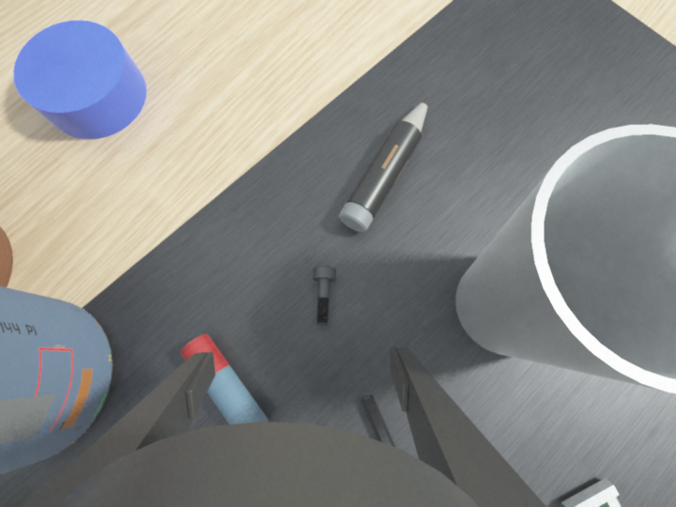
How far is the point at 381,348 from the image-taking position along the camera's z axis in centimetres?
19.7

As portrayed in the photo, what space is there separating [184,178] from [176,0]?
123 mm

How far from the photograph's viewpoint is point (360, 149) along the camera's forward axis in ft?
0.738

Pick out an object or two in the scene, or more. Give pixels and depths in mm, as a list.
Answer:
- bolt [323, 291]: 195 mm
- battery [226, 386]: 179 mm
- cylinder [81, 79]: 209 mm
- cup [588, 263]: 171 mm
- marker [384, 170]: 204 mm

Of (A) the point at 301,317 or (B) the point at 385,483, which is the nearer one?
(B) the point at 385,483

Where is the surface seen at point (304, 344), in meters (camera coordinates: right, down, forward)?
(-0.016, 0.044, 0.197)

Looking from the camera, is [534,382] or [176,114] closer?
[534,382]

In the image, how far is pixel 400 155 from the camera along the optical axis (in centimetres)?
20.7

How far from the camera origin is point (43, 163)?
0.224 meters

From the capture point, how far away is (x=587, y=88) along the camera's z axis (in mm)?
236

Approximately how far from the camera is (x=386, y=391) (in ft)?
0.630

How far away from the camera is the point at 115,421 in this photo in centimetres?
18.8

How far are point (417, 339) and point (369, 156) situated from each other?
0.102 metres

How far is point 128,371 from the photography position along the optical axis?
19.4 centimetres

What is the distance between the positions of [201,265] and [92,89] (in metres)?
0.106

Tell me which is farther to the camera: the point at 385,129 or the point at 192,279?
the point at 385,129

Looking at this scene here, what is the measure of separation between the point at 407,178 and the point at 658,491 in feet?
0.611

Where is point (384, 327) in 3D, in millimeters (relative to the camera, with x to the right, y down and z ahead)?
(23, 36, 200)
